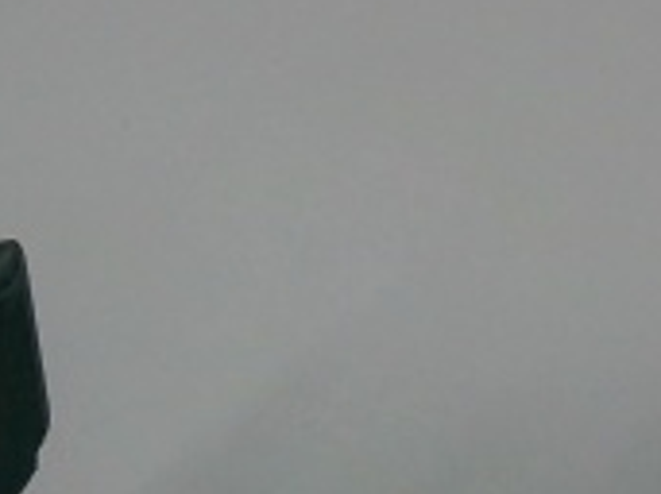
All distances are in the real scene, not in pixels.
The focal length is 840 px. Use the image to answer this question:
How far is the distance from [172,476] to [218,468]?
0.034 ft

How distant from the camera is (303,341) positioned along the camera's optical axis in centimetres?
20.4

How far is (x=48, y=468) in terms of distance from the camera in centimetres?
18.8

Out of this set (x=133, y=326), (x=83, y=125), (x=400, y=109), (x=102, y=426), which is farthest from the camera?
(x=83, y=125)

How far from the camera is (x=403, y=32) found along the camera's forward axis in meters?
0.301

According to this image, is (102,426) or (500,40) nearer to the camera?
(102,426)

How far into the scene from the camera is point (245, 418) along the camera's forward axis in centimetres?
19.0

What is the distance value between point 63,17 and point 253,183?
0.149 m

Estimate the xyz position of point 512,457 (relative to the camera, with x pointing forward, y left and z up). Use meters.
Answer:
(0.172, -0.038, -0.044)

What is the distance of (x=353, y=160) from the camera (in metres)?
0.253

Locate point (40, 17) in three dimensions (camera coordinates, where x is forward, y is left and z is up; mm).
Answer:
(354, 117, 92)

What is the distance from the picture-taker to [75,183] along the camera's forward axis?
0.265 metres

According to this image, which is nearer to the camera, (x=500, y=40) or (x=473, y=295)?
(x=473, y=295)

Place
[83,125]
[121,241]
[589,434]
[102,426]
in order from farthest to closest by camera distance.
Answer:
1. [83,125]
2. [121,241]
3. [102,426]
4. [589,434]

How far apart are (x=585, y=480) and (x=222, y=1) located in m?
0.244

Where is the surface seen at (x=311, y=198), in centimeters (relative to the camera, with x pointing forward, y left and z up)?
(24.3, 0.5, 1.3)

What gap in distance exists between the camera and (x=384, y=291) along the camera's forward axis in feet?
0.694

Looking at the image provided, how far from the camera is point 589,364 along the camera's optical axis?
18.6 cm

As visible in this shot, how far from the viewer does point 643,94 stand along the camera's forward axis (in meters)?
0.255

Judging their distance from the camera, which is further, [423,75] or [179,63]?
[179,63]

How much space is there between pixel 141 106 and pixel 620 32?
16.3cm

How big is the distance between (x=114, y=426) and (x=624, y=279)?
0.127 meters

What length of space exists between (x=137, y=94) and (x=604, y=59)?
0.157 metres
